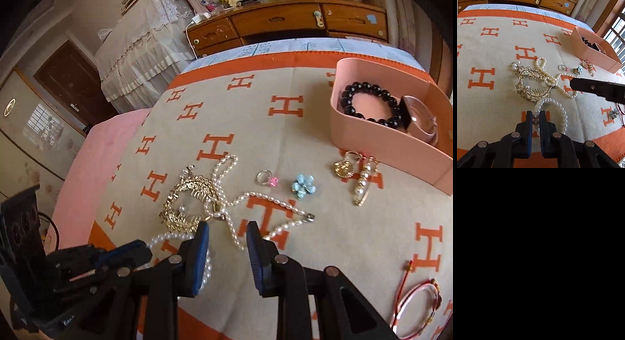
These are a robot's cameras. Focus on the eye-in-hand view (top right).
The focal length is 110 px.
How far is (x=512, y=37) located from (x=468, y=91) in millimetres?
167

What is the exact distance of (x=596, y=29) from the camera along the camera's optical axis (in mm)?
800

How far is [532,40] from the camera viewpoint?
260mm

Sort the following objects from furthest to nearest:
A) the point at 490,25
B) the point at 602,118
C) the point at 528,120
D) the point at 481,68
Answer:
1. the point at 490,25
2. the point at 602,118
3. the point at 481,68
4. the point at 528,120

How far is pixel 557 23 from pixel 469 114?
0.414 meters

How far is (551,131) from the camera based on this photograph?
0.278 feet

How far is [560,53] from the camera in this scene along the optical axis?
0.861 ft

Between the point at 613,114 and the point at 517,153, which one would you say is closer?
the point at 517,153

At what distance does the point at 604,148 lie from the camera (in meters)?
0.160

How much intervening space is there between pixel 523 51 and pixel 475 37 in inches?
5.21

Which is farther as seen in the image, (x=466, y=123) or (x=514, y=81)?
(x=514, y=81)

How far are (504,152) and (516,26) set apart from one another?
31.6cm

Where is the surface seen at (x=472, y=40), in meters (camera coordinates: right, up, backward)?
(-0.162, 0.107, -0.200)

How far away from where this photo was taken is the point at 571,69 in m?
0.243

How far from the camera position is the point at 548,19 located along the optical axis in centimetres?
37.8

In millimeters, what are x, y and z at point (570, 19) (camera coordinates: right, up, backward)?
(162, 341, -479)

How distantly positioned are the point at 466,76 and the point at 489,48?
0.082 metres

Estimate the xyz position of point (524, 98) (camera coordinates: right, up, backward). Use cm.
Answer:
(-2.6, -2.3, -16.9)

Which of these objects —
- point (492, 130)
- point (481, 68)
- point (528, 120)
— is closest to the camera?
point (528, 120)

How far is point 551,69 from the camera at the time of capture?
222 millimetres

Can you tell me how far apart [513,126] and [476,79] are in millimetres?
101

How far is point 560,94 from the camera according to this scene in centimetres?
19.5

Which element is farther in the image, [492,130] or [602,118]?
[602,118]
